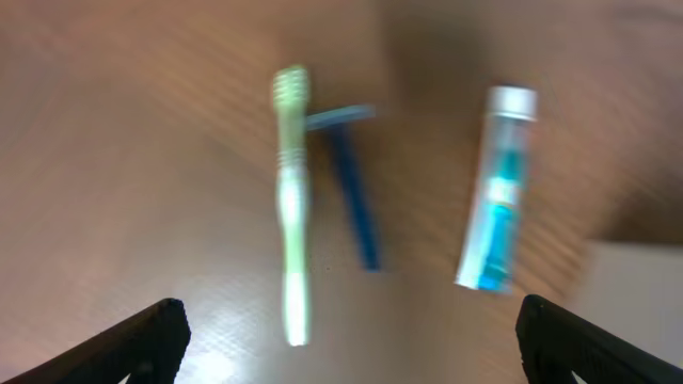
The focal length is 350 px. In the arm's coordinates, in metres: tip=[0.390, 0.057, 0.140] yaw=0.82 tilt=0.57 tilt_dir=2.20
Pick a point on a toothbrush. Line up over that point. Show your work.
Toothbrush: at (290, 84)
Spot straight below the gripper: (316, 261)
Offset right in the picture ≈ -0.022 m
Offset up in the picture ≈ 0.126 m
Picture right, in the arm's axes = (cos(yaw), sin(yaw)) = (cos(0.82), sin(0.82)) = (0.682, 0.731)
Picture up, in the arm's axes = (-sin(yaw), cos(yaw)) = (-0.731, 0.682)
Move = offset right × picture right + offset up × picture up = -0.022 × (0.682, 0.731) + 0.126 × (-0.731, 0.682) = (-0.107, 0.070) m
New position = tip + move = (0.390, 0.057) + (-0.107, 0.070) = (0.283, 0.127) m
Distance to move = √((-0.107)² + 0.070²) = 0.128 m
Lined up already (within 0.02 m)? 0.128 ≥ 0.02, so no
